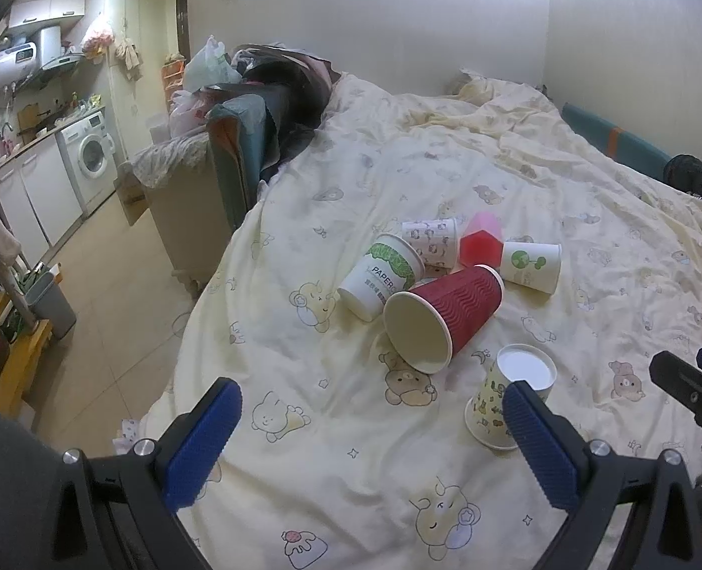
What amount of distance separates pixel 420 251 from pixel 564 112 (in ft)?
5.172

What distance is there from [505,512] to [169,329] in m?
1.159

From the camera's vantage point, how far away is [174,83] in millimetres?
2386

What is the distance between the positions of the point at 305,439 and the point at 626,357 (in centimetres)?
41.3

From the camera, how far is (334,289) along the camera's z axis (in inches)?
14.63

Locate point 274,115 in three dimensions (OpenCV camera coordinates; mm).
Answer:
(-183, -397, 628)

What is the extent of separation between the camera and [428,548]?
0.154 m

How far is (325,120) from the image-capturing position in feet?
3.191

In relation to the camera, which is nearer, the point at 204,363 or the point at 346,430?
the point at 346,430

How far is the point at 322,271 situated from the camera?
381mm

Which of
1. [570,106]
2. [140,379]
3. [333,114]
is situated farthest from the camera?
[570,106]

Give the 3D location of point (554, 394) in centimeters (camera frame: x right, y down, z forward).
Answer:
(21.4, 11.6, 25.8)

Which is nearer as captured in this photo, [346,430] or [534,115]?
[346,430]

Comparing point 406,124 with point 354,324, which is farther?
point 406,124

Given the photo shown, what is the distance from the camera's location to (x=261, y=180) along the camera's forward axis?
0.582 m

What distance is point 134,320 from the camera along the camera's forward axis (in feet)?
3.374

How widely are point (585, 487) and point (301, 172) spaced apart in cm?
61.5

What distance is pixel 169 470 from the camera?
0.057m

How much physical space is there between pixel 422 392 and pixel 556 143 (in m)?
1.146

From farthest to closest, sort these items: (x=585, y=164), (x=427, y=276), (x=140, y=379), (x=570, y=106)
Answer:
(x=570, y=106) → (x=140, y=379) → (x=585, y=164) → (x=427, y=276)

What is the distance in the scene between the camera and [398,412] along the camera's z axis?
25.9cm

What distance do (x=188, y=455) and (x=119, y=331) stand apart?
4.273 feet

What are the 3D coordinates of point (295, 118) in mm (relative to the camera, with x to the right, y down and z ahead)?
(-204, -594, 971)
